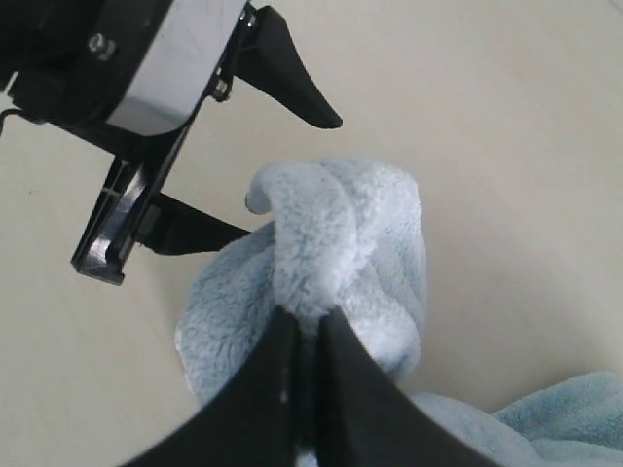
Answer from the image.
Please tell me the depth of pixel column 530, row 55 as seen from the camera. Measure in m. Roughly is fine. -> Roughly 0.39 m from the viewpoint.
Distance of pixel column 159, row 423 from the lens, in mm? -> Its depth is about 338 mm.
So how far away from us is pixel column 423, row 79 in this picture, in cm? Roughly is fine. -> That's 39 cm.
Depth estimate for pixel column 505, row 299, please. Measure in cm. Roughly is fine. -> Roughly 34 cm.
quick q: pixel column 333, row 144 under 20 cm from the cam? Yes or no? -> no
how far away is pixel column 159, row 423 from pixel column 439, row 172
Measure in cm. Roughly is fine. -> I'd say 27 cm.
